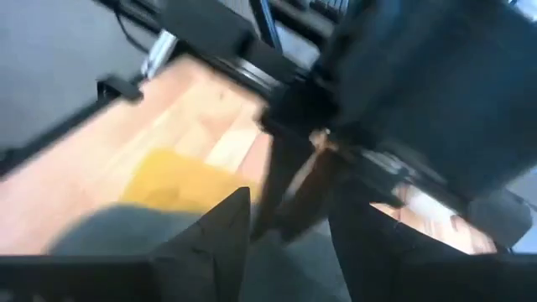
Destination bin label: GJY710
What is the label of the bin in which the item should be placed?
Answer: GJY710
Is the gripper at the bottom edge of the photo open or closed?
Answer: The gripper appears to be open, as there is a gap between its two fingers.
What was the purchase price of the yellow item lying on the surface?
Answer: The price of the yellow item cannot be determined from the photo.
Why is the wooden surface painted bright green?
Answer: It is not green; it is light brown.
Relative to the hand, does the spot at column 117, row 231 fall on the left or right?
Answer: left
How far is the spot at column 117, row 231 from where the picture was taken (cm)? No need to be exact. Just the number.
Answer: 28
